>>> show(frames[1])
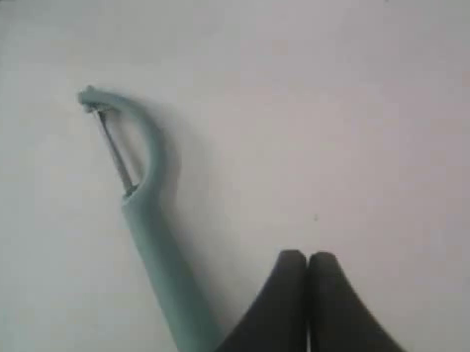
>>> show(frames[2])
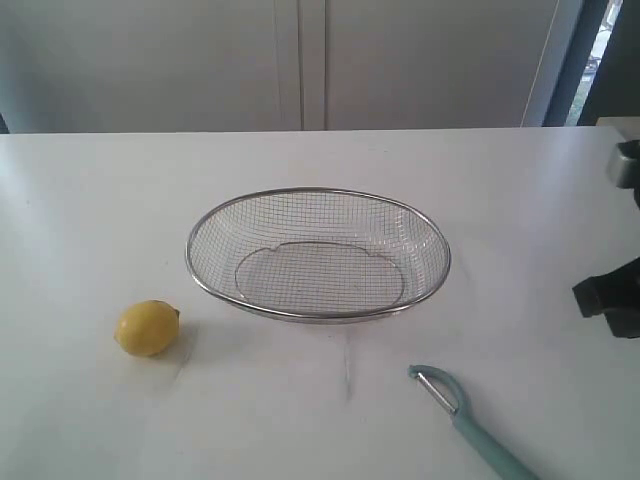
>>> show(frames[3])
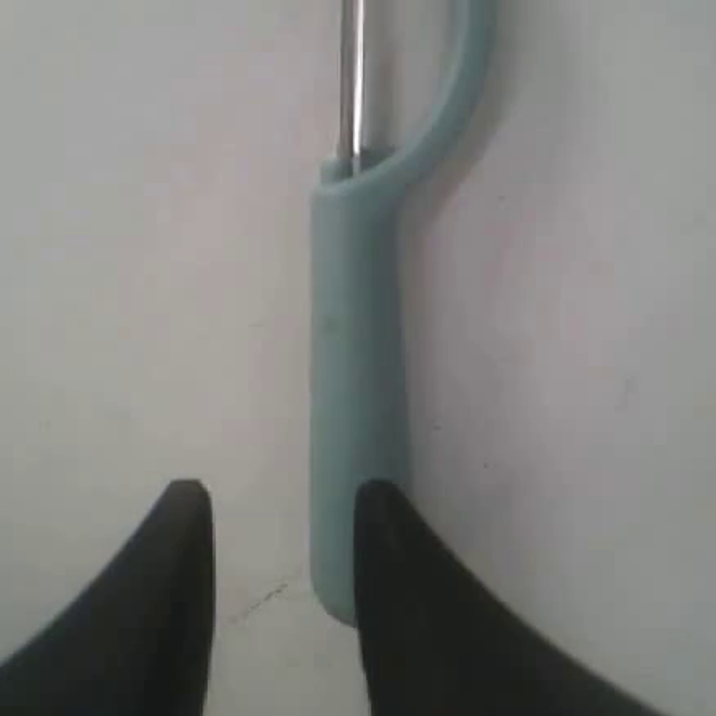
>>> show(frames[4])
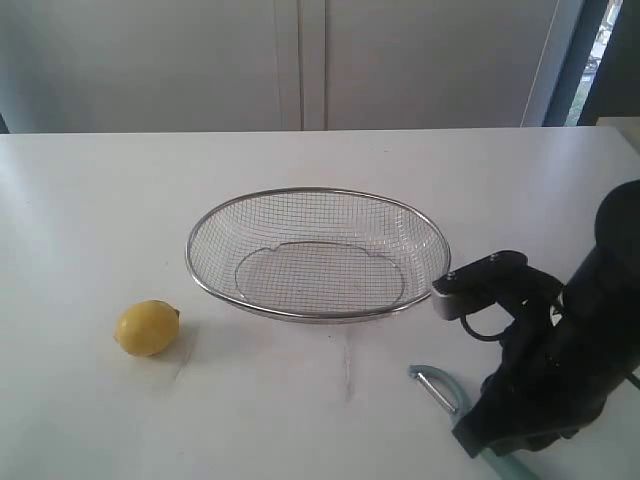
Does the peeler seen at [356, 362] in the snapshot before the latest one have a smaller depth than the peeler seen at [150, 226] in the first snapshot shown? Yes.
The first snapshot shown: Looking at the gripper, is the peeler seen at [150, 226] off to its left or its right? Left.
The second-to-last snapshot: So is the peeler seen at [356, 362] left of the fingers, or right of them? Right.
